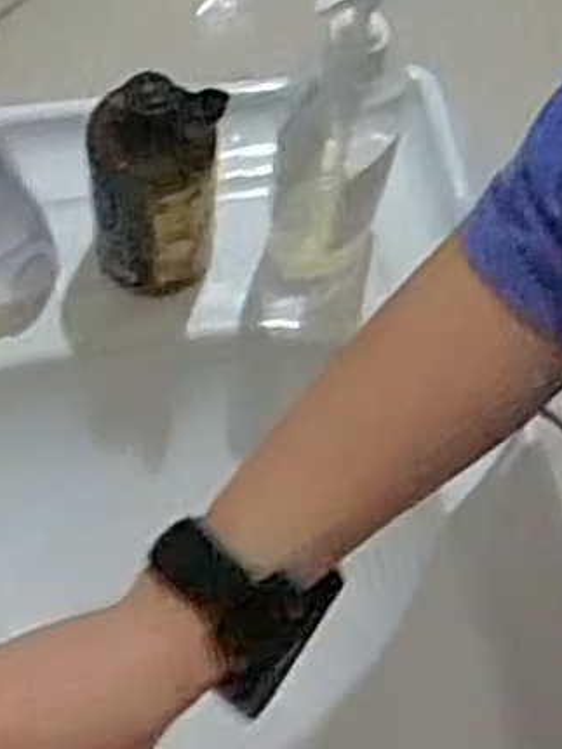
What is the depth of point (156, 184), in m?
0.617
